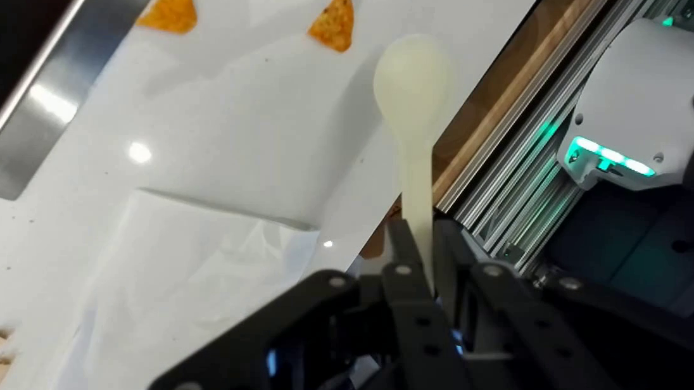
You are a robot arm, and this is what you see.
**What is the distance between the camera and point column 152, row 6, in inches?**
Around 6.2 in.

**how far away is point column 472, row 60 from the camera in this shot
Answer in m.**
Around 0.299 m.

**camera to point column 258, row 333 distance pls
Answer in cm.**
Around 9.9 cm.

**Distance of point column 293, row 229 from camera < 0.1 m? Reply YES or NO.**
NO.

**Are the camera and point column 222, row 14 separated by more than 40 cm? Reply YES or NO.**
NO.

